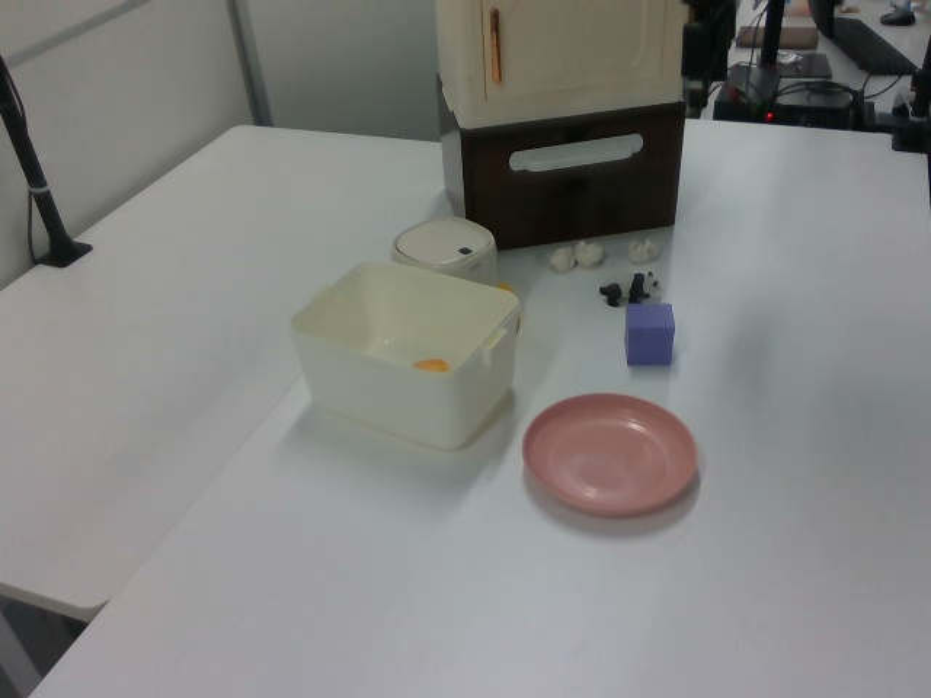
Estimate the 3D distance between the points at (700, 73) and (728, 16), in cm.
9.2
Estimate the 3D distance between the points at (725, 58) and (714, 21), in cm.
9.2
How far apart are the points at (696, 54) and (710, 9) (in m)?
0.054
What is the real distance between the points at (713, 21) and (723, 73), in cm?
11.1
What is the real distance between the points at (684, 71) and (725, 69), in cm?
12.4
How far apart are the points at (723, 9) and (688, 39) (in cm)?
9.0
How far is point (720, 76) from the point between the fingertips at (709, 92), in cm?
4.3
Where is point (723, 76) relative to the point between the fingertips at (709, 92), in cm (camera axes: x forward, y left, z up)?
2.3, -2.5, 2.7
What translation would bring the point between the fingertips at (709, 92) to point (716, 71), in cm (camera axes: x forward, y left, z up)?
2.5, -1.6, 3.3
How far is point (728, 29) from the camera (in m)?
1.073
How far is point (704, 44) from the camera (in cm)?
101.2
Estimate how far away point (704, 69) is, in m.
1.030
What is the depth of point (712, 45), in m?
1.040
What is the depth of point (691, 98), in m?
1.065
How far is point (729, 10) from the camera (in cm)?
109.8
